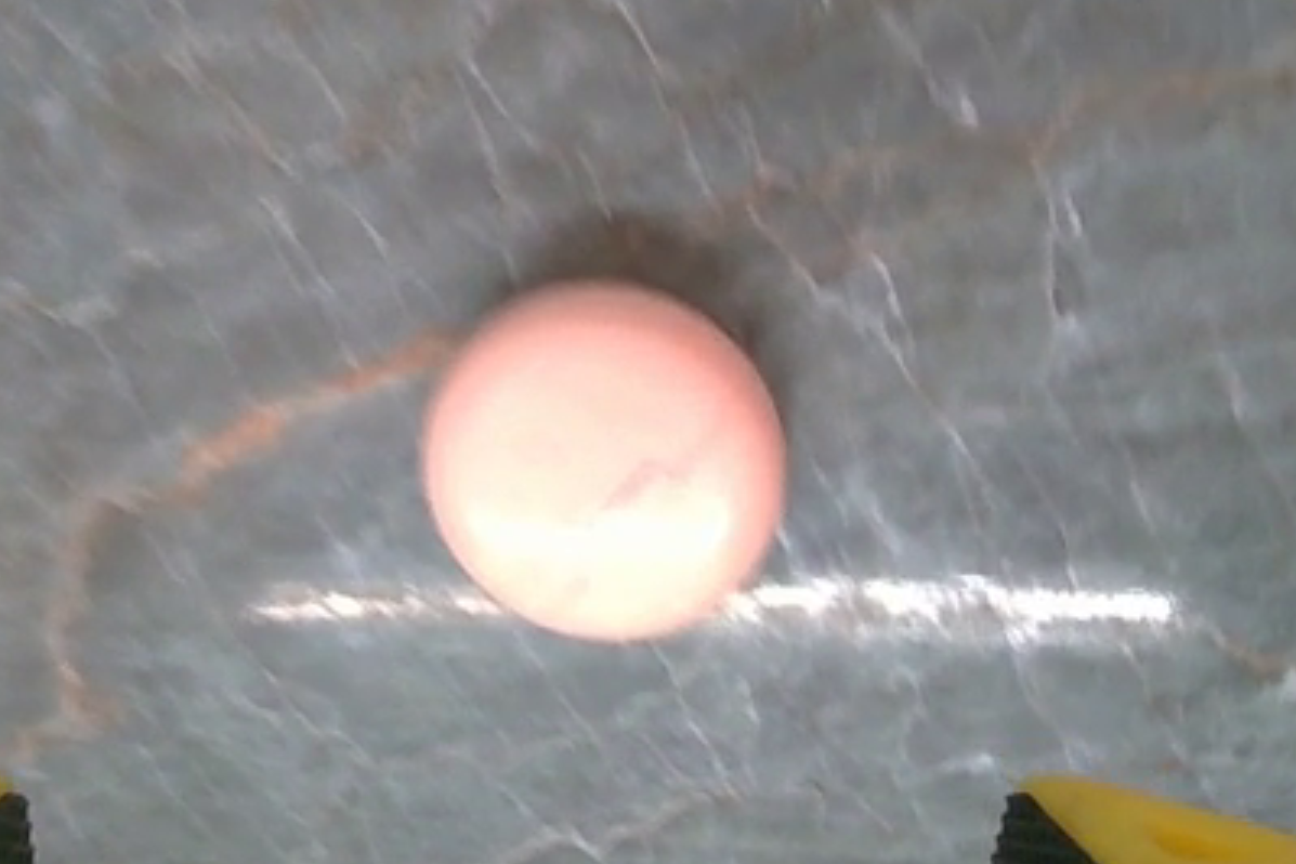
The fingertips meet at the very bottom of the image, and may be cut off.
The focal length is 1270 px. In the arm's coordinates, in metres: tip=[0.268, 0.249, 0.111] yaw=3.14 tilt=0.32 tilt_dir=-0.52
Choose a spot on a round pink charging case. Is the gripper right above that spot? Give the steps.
Round pink charging case: pixel (602, 459)
Going straight down, the gripper lands at: (675, 466)
Gap right in the picture ≈ -0.010 m
Gap up in the picture ≈ 0.000 m
Picture right, in the arm's axes = (cos(yaw), sin(yaw)) = (cos(3.14), sin(3.14)) = (-1.000, 0.002)
Picture up, in the arm's axes = (-sin(yaw), cos(yaw)) = (-0.002, -1.000)
Move = gap right × picture right + gap up × picture up = -0.010 × (-1.000, 0.002) + 0.000 × (-0.002, -1.000) = (0.010, 0.000) m
Goal = tip + move = (0.268, 0.249) + (0.010, 0.000) = (0.278, 0.249) m
Length of the move = √(0.010² + 0.000²) = 0.010 m
Lined up (within 0.02 m)? 0.010 < 0.02, so yes
